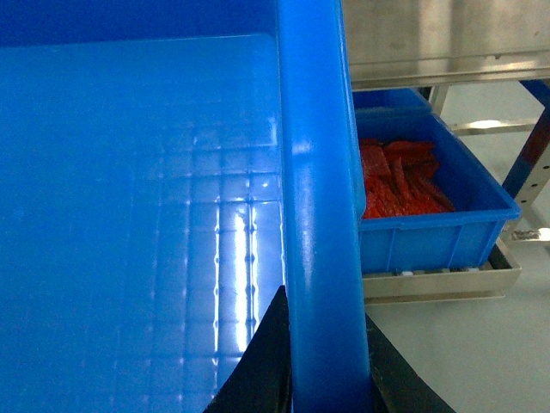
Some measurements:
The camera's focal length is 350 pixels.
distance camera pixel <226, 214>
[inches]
9.3 in
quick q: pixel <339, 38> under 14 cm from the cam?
yes
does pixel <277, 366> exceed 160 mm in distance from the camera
no
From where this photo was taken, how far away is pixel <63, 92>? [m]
0.264 m
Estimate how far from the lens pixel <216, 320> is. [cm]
21.6 cm
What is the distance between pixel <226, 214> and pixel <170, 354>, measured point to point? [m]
0.095 m
